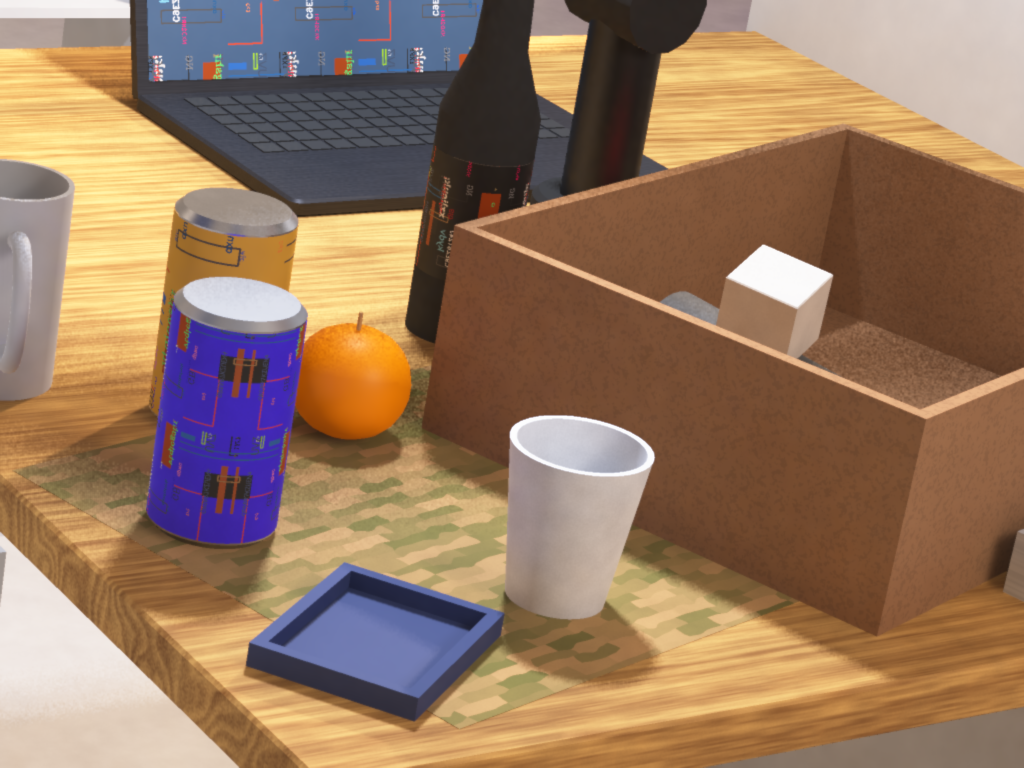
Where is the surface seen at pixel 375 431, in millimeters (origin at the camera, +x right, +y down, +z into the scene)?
(-73, 26, 1722)

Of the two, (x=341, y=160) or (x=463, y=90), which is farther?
(x=341, y=160)

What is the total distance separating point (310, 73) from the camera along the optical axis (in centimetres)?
229.0

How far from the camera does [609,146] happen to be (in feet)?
6.733

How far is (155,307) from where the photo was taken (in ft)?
6.151

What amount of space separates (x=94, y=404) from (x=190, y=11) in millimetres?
570

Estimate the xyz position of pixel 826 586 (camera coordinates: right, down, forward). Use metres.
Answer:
(0.160, 0.103, 1.625)

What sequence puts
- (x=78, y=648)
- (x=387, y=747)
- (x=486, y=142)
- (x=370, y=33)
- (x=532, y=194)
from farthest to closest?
(x=78, y=648) > (x=370, y=33) > (x=532, y=194) > (x=486, y=142) > (x=387, y=747)

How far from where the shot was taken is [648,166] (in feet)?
7.378

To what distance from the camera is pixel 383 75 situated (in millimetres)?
2327

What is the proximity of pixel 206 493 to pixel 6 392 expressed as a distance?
194 mm

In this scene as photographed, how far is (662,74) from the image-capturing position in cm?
252.2

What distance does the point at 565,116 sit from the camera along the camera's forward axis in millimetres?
2330

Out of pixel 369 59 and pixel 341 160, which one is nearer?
pixel 341 160

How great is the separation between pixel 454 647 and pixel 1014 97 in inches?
42.91

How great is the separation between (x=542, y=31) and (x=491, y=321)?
3.697 metres

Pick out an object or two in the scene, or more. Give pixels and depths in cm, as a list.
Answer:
- cup (570, 511): 154.2 cm
- can (226, 412): 155.0 cm

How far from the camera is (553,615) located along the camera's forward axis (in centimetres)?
157.1
